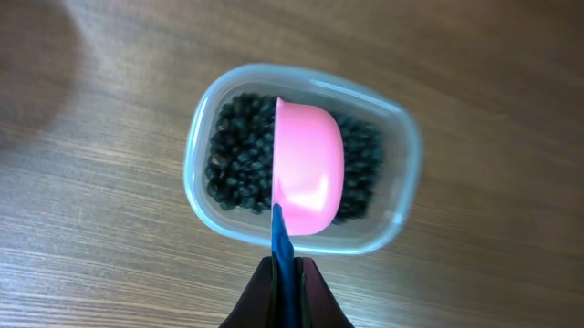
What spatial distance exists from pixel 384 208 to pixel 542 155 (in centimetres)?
24.8

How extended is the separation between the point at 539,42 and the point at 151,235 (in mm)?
443

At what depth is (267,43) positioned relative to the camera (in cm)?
25.7

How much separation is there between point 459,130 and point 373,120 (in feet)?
0.451

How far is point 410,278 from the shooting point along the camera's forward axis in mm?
318

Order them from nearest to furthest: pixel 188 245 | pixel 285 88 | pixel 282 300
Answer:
pixel 282 300 → pixel 285 88 → pixel 188 245

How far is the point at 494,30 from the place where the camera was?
30.5 centimetres

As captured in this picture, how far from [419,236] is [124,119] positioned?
304 millimetres

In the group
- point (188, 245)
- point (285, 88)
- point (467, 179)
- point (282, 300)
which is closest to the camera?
point (282, 300)

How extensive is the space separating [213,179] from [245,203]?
0.102 ft

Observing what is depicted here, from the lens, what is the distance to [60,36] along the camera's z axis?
0.222 metres

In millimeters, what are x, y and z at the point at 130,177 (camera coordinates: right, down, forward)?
(-132, 12, 245)

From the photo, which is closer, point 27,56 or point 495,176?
point 27,56

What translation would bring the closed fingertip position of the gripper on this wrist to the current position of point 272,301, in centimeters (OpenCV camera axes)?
(-0.4, -0.4, -2.8)

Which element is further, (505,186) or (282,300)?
(505,186)

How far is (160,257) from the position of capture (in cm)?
25.8

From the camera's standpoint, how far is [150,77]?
0.785ft

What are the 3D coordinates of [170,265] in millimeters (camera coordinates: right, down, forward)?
(-105, 90, 260)

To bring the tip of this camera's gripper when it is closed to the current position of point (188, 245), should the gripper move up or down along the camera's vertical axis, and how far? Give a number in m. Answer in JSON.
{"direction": "down", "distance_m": 0.038}

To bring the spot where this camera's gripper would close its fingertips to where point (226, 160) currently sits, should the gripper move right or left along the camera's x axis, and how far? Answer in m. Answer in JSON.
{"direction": "left", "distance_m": 0.044}

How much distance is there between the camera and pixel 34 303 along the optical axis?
0.240 m

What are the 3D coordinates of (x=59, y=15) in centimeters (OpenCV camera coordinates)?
(-17.3, -11.1, 22.1)

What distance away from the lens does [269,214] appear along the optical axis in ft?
0.758

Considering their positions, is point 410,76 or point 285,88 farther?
point 410,76

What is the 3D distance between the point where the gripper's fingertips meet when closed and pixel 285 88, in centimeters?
14.0

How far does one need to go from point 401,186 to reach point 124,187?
0.223 m

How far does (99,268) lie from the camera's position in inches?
9.75
